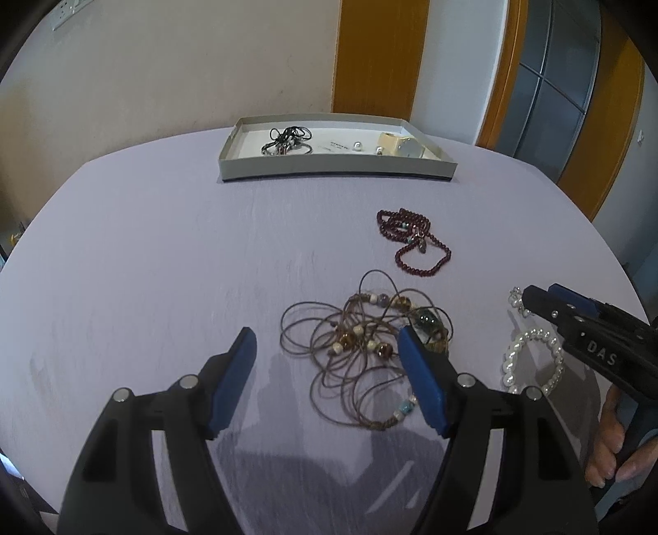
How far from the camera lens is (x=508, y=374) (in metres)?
0.129

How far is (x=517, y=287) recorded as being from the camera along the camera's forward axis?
0.604 ft

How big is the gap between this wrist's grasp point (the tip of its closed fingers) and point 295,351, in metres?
0.024

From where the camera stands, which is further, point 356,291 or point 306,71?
point 306,71

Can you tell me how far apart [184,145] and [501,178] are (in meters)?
0.557

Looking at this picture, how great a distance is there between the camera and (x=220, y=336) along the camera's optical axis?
0.140 meters

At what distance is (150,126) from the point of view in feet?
1.225

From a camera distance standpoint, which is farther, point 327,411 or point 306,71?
point 306,71

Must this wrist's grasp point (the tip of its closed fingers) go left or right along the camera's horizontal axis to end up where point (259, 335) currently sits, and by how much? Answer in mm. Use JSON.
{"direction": "left", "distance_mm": 41}

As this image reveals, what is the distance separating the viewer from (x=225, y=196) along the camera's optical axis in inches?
9.38

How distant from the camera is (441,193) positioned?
0.277 metres

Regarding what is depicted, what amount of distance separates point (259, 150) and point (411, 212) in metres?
0.223

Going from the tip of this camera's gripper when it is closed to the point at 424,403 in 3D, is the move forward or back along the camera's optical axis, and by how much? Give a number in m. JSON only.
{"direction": "back", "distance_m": 0.052}

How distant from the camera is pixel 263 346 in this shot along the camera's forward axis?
139mm

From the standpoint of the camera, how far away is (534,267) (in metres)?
0.204

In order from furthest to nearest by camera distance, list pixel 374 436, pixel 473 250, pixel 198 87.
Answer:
pixel 198 87
pixel 473 250
pixel 374 436

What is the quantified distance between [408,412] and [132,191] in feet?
1.242

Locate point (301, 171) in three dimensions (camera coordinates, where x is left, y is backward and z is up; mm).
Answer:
(31, -266, 109)

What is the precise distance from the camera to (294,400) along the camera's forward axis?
11.9 centimetres

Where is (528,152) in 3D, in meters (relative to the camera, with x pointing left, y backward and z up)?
(-0.911, -0.790, 0.537)

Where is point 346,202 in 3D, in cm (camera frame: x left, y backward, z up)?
(-1.7, -24.2, 6.6)

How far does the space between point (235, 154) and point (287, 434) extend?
331mm

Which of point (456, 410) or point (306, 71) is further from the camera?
point (306, 71)

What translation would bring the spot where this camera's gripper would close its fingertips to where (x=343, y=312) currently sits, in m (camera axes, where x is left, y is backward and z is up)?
(-0.009, -0.027, 0.008)

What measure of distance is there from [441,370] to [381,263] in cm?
11.7

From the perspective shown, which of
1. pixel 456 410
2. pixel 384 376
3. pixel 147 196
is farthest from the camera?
pixel 147 196

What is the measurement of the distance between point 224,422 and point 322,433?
0.060 metres
